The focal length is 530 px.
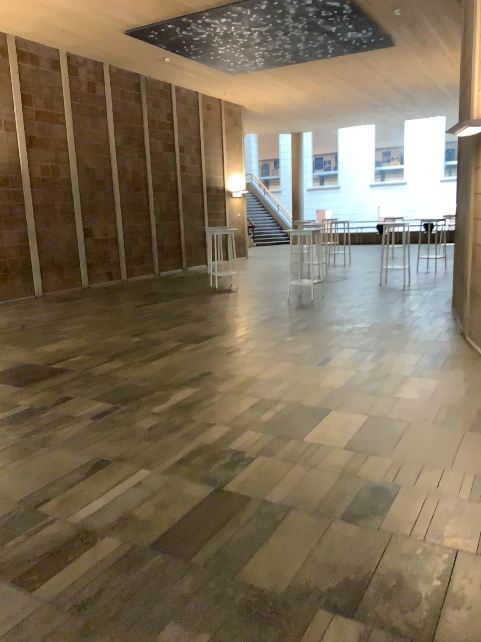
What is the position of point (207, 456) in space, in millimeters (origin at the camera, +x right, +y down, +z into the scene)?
(-210, 858, 3326)

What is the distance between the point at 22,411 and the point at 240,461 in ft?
6.33

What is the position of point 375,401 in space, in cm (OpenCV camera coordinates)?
(105, 64, 416)

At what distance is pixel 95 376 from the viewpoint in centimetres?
492

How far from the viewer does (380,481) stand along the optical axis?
2.95 metres

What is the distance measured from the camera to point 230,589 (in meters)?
2.14

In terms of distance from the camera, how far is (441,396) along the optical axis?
4191mm

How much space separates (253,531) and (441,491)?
105 centimetres

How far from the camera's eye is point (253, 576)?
221 centimetres

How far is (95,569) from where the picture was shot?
2293 millimetres

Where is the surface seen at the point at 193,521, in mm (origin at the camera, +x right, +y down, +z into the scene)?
(-240, 999, 2627)

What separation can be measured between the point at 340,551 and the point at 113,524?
3.63 feet

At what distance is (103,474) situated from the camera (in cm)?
313

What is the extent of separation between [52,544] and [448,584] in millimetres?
1745

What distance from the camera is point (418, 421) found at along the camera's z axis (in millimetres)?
3738

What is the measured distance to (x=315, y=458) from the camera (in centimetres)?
324

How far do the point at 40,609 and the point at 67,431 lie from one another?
1763 mm
